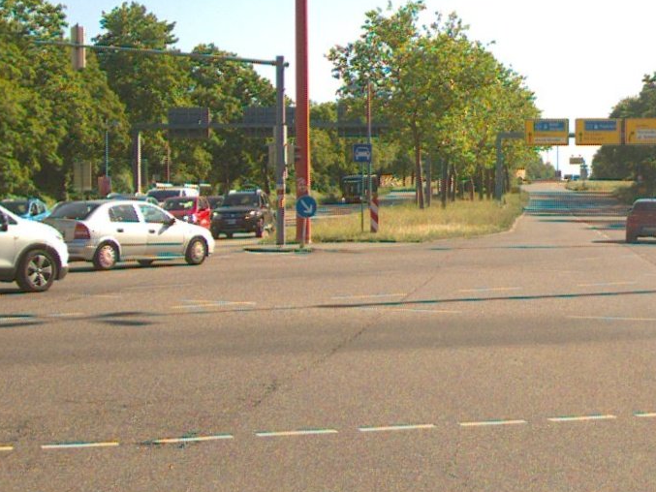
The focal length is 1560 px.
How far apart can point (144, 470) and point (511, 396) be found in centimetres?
378

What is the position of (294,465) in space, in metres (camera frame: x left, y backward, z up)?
(0.19, -9.39, -1.23)

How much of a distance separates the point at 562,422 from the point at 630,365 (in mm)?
3590

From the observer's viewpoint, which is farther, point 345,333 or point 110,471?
point 345,333

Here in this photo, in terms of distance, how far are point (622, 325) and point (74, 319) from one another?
6828 millimetres

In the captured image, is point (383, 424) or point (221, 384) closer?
point (383, 424)

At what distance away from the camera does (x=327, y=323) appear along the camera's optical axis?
19049mm

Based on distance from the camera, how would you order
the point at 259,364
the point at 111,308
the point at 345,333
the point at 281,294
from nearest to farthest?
1. the point at 259,364
2. the point at 345,333
3. the point at 111,308
4. the point at 281,294

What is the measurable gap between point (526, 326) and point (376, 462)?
921 cm

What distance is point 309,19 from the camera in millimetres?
48287

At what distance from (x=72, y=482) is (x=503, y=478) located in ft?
7.84

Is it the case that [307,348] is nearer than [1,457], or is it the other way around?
[1,457]

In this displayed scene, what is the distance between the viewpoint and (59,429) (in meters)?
11.0

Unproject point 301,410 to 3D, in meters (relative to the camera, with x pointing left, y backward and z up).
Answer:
(0.18, -11.66, -1.15)

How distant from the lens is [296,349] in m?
16.1

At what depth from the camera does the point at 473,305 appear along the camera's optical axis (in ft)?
71.9

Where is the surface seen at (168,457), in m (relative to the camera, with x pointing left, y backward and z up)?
(0.95, -9.76, -1.22)

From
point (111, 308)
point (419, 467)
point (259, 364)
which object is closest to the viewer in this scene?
point (419, 467)

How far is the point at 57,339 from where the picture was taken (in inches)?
692

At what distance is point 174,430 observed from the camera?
10884 mm

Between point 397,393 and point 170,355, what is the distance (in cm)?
356

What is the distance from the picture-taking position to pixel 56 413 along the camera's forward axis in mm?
11786

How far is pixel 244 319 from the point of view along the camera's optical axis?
19850 mm
